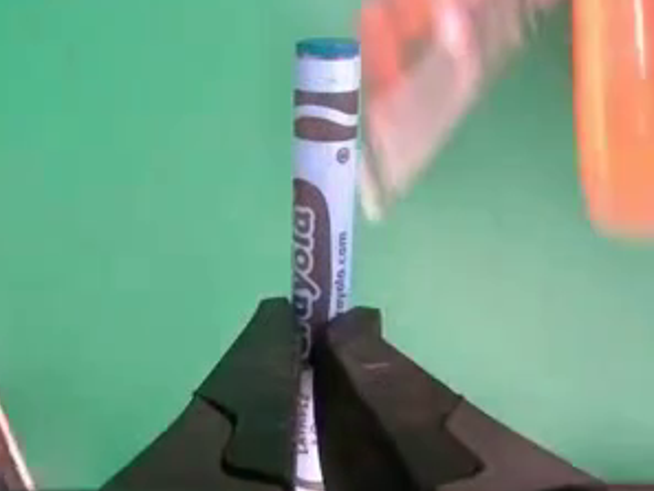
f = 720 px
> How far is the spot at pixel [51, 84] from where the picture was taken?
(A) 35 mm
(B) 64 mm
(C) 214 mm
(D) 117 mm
C
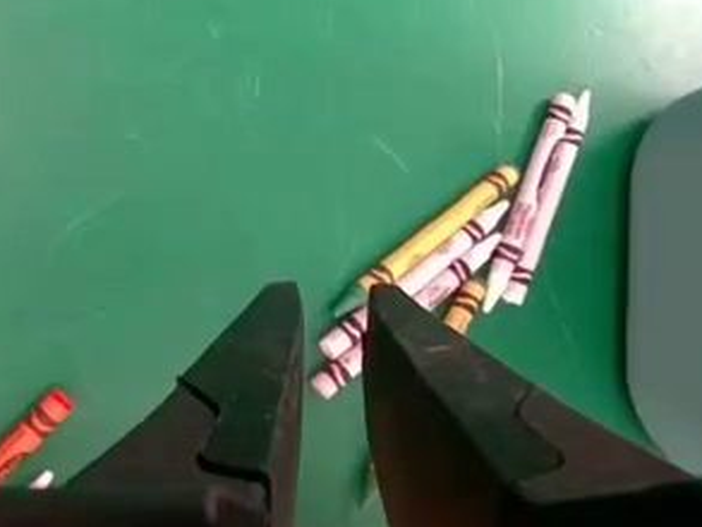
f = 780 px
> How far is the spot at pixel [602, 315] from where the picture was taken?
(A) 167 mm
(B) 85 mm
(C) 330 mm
C
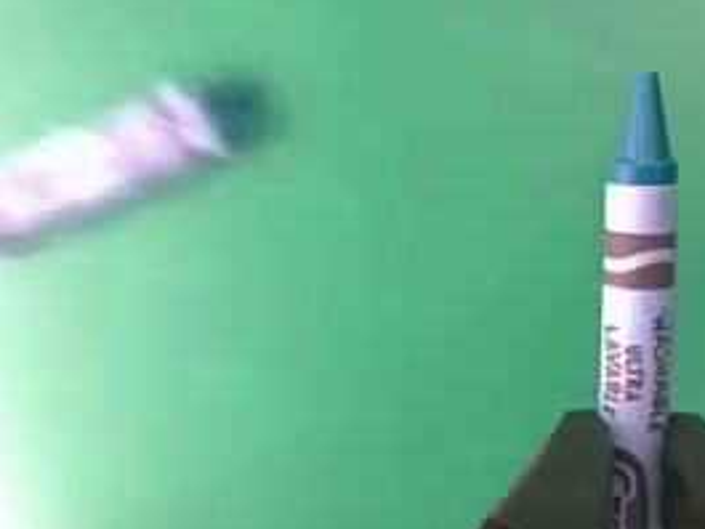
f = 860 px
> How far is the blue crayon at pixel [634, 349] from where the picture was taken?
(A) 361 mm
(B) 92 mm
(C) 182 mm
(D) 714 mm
B
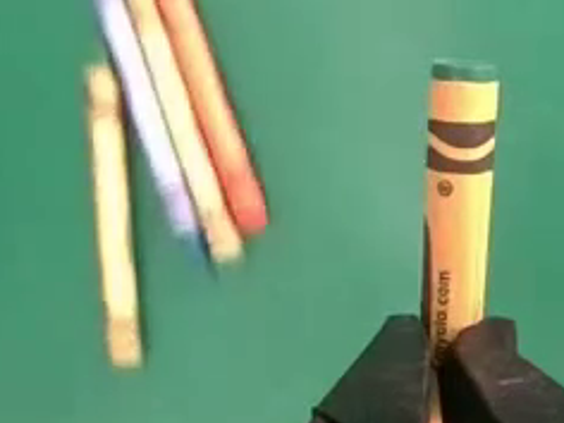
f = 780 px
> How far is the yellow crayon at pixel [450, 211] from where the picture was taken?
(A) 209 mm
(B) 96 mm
B
